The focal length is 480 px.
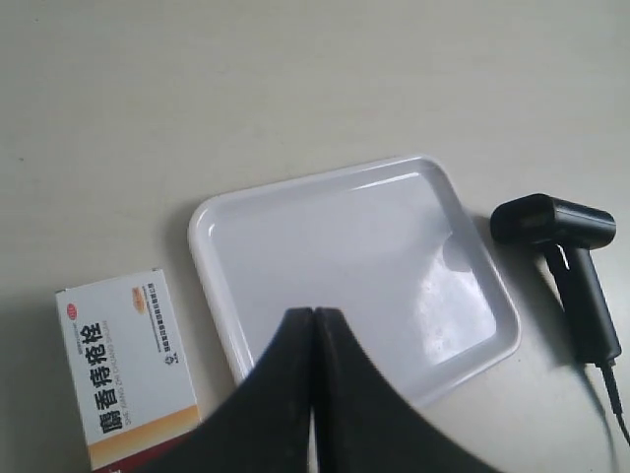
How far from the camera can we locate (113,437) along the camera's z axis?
25.3 cm

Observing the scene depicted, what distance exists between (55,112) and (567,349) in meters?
0.476

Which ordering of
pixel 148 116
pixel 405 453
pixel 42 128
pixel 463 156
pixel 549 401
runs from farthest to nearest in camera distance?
pixel 463 156
pixel 549 401
pixel 148 116
pixel 42 128
pixel 405 453

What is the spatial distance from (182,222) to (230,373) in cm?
11.0

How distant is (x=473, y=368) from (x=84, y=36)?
0.400 m

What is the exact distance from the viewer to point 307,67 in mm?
454

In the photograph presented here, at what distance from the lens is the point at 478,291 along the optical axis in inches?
17.26

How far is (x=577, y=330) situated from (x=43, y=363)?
1.456ft

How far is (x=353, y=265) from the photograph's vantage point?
0.392 metres

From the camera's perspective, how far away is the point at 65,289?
0.977 ft

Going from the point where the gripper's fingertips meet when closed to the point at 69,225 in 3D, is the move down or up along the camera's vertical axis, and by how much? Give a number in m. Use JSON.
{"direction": "up", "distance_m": 0.025}

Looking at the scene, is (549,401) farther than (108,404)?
Yes

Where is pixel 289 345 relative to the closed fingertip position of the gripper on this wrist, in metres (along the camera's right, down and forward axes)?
(-0.006, -0.006, -0.025)

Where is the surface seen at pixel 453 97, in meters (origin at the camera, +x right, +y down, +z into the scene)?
(0.152, -0.128, 0.530)

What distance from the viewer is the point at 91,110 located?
1.141 ft

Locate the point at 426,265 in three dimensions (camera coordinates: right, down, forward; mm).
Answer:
(99, 44, 424)

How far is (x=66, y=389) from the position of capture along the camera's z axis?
0.278 metres

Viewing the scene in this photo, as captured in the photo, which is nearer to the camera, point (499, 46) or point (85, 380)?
point (85, 380)

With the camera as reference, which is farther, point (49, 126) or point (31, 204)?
point (49, 126)

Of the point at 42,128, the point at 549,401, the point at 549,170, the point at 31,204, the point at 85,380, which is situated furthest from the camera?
the point at 549,170

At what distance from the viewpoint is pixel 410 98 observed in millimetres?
501

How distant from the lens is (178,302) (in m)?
0.323

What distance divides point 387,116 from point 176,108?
0.669 ft

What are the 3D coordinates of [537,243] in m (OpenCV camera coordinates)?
(0.211, 0.027, 0.459)

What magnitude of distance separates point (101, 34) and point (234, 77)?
105 mm

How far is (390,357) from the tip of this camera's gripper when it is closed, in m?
0.273

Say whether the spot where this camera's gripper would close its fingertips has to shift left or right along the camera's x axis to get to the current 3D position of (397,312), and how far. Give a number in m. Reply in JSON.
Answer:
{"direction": "right", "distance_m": 0.066}
